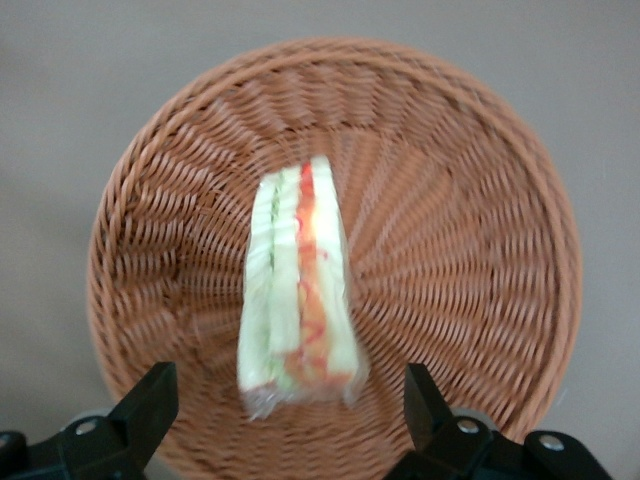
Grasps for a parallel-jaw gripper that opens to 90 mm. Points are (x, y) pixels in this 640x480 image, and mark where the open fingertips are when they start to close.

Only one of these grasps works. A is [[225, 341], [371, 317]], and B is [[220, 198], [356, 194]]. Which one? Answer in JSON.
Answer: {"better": "A", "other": "slips"}

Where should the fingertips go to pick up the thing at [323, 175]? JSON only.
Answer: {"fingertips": [[207, 314], [383, 290]]}

